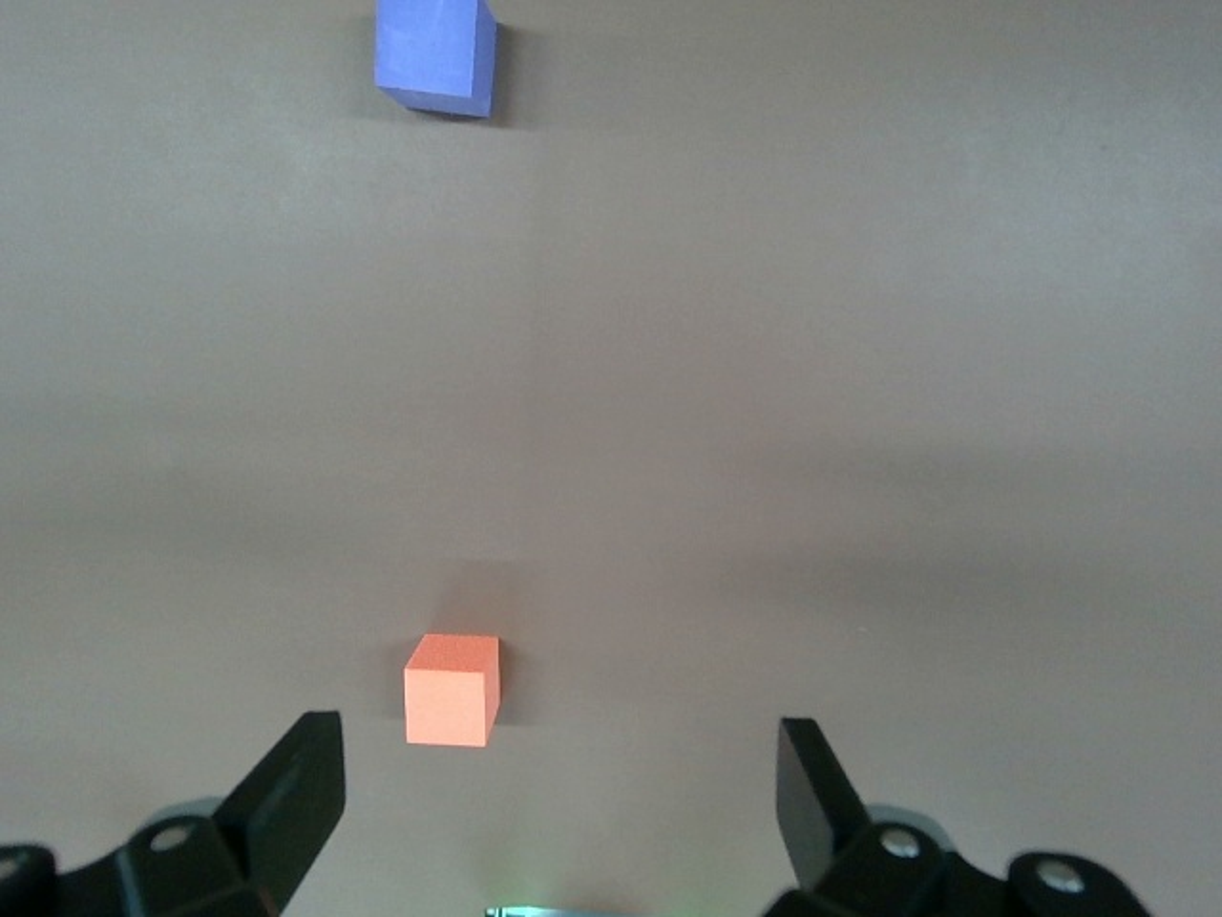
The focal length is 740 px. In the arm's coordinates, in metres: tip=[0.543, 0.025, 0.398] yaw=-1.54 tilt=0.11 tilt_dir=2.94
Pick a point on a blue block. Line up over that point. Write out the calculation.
Blue block: at (434, 52)
Spot straight below the gripper: (609, 421)
Gap right in the picture ≈ -0.101 m
Gap up in the picture ≈ 0.237 m
Picture right, in the arm's axes = (cos(yaw), sin(yaw)) = (cos(-1.54), sin(-1.54)) = (0.031, -1.000)
Picture up, in the arm's axes = (-sin(yaw), cos(yaw)) = (1.000, 0.031)
Move = gap right * picture right + gap up * picture up = -0.101 * (0.031, -1.000) + 0.237 * (1.000, 0.031) = (0.234, 0.108) m
Target = tip + move = (0.543, 0.025) + (0.234, 0.108) = (0.777, 0.133) m
Length of the move = sqrt(0.234^2 + 0.108^2) = 0.258 m
Lined up already (within 0.02 m)? 0.258 >= 0.02, so no
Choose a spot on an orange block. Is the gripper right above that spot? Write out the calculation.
Orange block: at (451, 673)
Spot straight below the gripper: (609, 421)
Gap right in the picture ≈ -0.120 m
Gap up in the picture ≈ -0.181 m
Picture right, in the arm's axes = (cos(yaw), sin(yaw)) = (cos(-1.54), sin(-1.54)) = (0.031, -1.000)
Picture up, in the arm's axes = (-sin(yaw), cos(yaw)) = (1.000, 0.031)
Move = gap right * picture right + gap up * picture up = -0.120 * (0.031, -1.000) + (-0.181) * (1.000, 0.031) = (-0.185, 0.114) m
Target = tip + move = (0.543, 0.025) + (-0.185, 0.114) = (0.358, 0.139) m
Length of the move = sqrt((-0.185)^2 + 0.114^2) = 0.217 m
Lined up (within 0.02 m)? 0.217 >= 0.02, so no
